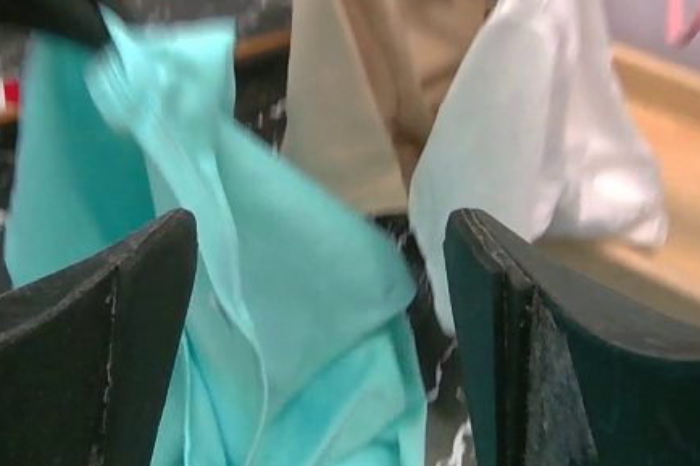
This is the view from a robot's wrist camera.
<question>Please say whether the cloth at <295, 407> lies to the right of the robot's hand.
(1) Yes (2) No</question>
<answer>2</answer>
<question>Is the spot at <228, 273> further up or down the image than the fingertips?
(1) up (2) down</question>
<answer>2</answer>
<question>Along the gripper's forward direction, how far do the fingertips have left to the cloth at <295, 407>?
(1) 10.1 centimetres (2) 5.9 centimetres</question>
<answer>2</answer>
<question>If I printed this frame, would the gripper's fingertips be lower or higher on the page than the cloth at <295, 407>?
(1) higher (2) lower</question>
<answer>1</answer>
